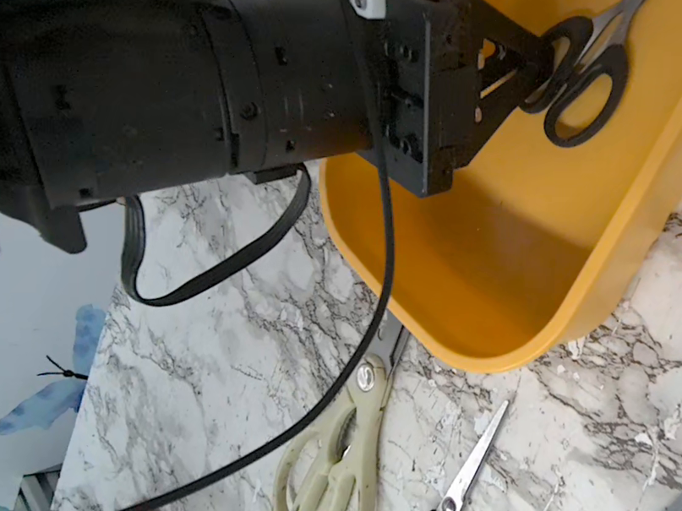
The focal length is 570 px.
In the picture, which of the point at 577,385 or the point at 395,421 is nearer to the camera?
the point at 577,385

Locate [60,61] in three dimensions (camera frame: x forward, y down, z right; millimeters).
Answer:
(160, -42, -60)

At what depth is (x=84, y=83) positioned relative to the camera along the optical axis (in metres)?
0.163

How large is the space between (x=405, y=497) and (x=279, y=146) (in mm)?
210

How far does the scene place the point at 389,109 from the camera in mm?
205

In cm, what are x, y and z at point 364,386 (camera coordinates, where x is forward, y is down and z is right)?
(33.7, 7.0, 1.6)

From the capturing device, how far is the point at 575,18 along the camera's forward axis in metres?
0.253

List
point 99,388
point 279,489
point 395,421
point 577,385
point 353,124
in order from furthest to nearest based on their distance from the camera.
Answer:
point 99,388 → point 279,489 → point 395,421 → point 577,385 → point 353,124

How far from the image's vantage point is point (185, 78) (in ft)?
0.561

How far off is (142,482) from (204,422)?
10.0 cm

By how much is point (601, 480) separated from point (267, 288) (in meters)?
0.273

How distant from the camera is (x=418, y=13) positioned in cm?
18.5

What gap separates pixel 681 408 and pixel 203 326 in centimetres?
37.6

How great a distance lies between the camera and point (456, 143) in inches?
8.02

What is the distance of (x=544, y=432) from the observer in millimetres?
254

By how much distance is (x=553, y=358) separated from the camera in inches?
10.02

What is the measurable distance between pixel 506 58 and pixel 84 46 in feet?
0.498

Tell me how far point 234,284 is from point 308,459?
15.0 cm

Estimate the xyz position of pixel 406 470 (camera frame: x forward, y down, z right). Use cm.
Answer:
(32.0, 11.1, 3.8)

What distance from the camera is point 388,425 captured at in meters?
0.335

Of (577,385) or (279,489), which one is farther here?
(279,489)

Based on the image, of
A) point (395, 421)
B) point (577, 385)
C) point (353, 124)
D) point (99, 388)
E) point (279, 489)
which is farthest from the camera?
point (99, 388)

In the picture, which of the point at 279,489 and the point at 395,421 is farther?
the point at 279,489
